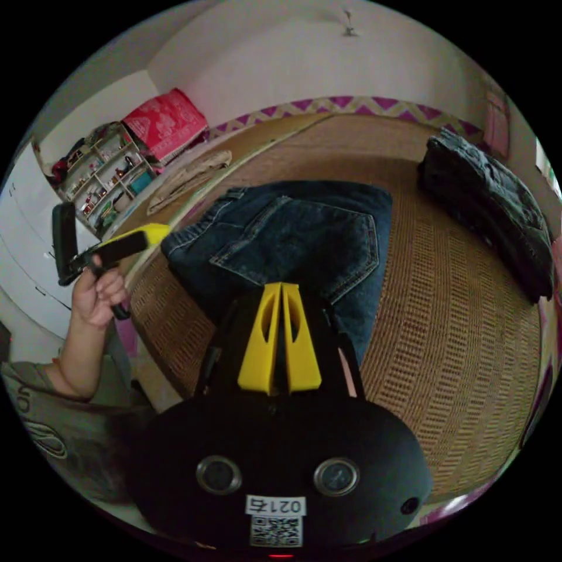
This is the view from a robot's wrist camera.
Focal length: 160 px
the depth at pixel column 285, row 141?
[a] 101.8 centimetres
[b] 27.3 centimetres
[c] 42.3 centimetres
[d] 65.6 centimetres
[d] 65.6 centimetres
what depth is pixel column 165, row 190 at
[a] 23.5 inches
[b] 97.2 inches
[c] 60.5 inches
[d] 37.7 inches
[a] 23.5 inches
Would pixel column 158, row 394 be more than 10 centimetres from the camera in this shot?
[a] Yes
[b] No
[a] Yes
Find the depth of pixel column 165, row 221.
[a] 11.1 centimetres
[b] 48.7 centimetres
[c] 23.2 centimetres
[b] 48.7 centimetres
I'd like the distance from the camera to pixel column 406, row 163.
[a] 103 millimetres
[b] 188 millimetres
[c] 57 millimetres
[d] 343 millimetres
[d] 343 millimetres
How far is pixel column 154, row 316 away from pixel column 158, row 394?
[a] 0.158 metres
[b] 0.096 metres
[a] 0.158 metres
